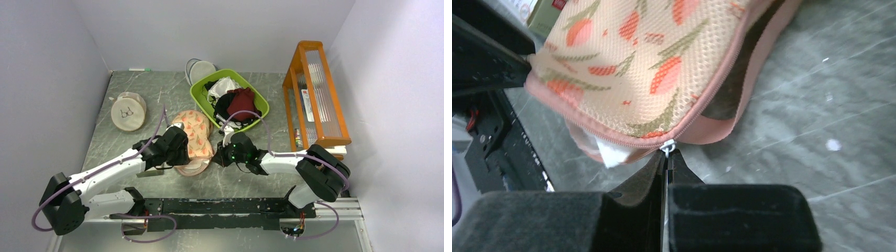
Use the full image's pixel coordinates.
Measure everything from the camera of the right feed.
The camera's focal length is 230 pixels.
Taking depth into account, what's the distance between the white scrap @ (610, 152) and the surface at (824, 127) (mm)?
137
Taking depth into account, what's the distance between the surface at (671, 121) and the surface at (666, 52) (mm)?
46
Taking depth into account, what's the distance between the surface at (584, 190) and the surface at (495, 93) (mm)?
212
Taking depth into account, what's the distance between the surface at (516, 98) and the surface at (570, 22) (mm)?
168
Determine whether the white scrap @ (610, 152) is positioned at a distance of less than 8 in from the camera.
yep
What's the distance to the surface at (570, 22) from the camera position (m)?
0.192
